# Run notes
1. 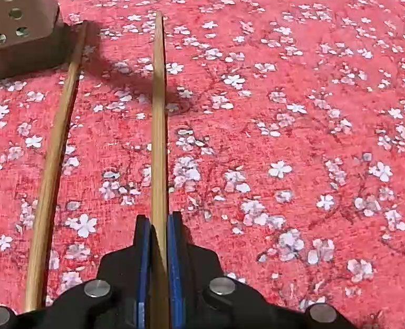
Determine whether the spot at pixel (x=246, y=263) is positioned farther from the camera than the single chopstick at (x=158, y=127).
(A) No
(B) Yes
(A)
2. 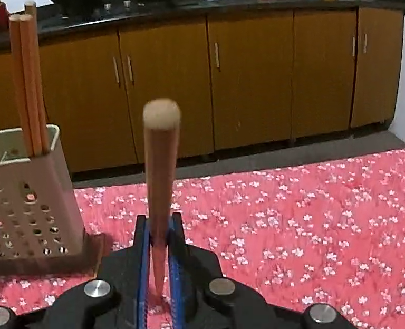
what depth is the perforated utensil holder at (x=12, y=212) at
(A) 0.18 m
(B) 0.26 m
(B)
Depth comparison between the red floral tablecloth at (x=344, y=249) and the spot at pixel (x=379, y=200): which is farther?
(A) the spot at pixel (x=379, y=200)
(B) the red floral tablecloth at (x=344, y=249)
(A)
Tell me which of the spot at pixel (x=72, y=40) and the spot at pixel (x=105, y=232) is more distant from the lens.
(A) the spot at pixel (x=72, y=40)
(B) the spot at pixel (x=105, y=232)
(A)
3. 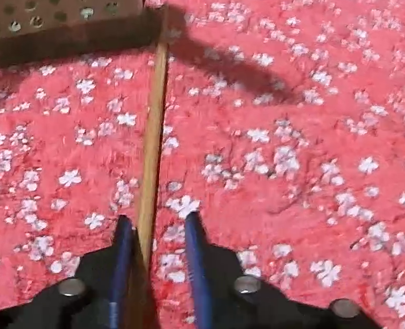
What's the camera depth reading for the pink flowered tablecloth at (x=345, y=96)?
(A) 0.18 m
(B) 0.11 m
(A)
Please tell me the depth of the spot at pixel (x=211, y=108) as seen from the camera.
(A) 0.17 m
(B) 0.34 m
(A)
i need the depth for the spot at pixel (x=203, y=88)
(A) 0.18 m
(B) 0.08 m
(A)
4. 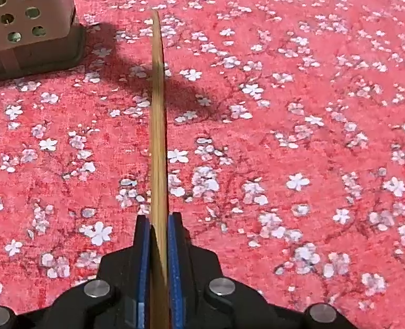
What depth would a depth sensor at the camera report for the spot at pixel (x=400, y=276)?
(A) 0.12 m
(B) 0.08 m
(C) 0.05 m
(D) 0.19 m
(A)
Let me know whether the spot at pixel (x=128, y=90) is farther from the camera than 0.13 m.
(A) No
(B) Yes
(B)
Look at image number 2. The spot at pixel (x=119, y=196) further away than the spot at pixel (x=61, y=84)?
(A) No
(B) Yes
(A)
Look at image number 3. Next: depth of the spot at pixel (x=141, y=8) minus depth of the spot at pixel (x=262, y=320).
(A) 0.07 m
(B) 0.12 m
(B)
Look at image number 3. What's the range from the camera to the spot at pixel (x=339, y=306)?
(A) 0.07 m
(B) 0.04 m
(A)
